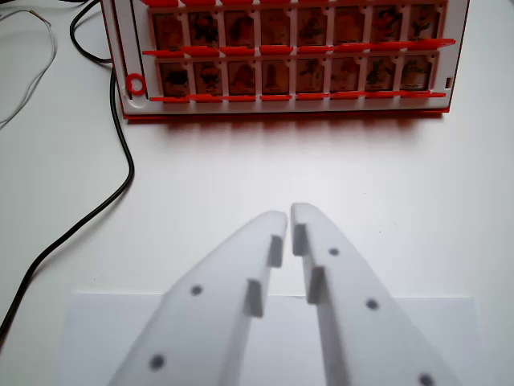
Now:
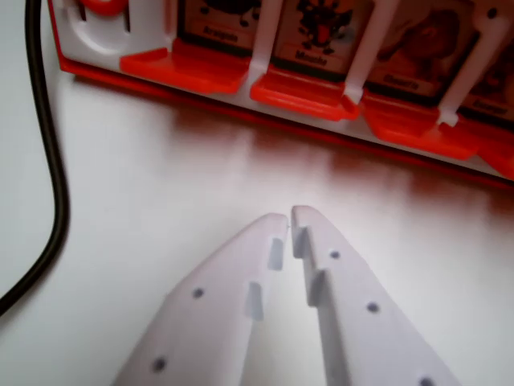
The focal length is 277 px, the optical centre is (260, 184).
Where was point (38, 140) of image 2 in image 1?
[117, 146]
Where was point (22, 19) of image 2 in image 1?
[101, 108]
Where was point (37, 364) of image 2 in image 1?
[128, 222]
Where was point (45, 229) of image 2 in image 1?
[125, 174]
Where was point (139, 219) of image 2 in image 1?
[161, 162]
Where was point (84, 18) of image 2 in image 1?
[131, 98]
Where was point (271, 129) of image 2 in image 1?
[206, 121]
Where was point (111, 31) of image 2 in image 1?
[141, 100]
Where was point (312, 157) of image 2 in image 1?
[224, 126]
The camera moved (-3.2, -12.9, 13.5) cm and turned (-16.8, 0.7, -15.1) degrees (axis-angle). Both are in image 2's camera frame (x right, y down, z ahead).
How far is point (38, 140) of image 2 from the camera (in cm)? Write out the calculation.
In image 1: (117, 146)
Lens distortion: small
Corrected for the turn = (117, 146) rotated by (16.8, -0.7, 15.1) degrees = (124, 15)
Shift in y = 15 - 140 = -125 px
Pixels from centre = 15 - 184 = -169 px
Depth = (focal length * move down - pixels from centre * move ahead) / shift = (277 * (-12.9) - (-169) * 13.5) / (-125) = (-3573.3 - (-2281.5)) / (-125) = -1291.8 / (-125) = 10.3 cm
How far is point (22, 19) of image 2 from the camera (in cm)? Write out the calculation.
In image 1: (101, 108)
Lens distortion: too large to triangulate
Depth: about 11.2 cm
